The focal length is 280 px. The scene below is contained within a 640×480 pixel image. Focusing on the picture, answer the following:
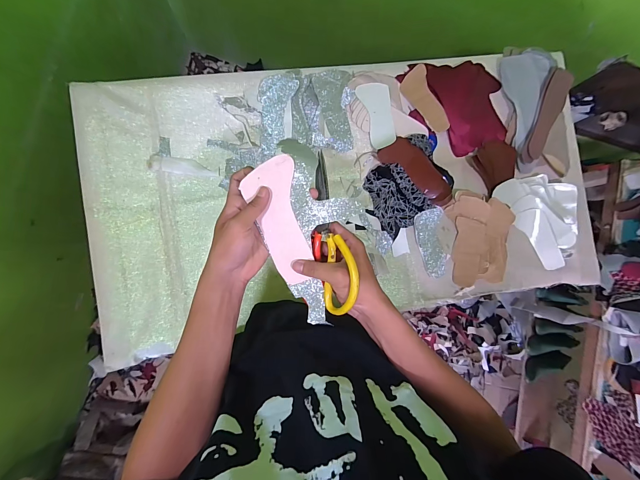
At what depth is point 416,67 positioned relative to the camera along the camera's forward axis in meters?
0.688

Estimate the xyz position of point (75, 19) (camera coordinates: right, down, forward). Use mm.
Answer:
(-649, -585, 752)

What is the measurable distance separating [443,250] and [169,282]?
0.646 metres

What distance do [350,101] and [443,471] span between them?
683 mm

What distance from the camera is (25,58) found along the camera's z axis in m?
0.656

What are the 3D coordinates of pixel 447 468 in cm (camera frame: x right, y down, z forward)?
(9.8, 17.6, 21.8)

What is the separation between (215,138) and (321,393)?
58.2cm

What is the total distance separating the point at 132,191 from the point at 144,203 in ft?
0.111

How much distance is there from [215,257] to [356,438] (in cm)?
23.2

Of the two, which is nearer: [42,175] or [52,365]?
[42,175]

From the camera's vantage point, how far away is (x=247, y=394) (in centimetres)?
31.8

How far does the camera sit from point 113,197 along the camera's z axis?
1.985 ft

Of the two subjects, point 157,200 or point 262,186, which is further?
point 157,200

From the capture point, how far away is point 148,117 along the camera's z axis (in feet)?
2.063

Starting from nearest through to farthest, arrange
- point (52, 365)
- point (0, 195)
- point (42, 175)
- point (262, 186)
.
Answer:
1. point (262, 186)
2. point (0, 195)
3. point (42, 175)
4. point (52, 365)

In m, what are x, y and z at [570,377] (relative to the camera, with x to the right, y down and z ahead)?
(1.187, 0.651, 1.345)

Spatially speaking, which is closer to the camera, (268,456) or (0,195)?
(268,456)

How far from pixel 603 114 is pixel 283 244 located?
5.404ft

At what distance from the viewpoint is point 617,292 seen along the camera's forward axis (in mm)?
840

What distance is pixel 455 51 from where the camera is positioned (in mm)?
1015

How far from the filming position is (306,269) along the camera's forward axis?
369mm

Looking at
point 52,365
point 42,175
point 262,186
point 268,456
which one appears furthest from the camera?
point 52,365

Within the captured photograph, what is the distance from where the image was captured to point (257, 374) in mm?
344
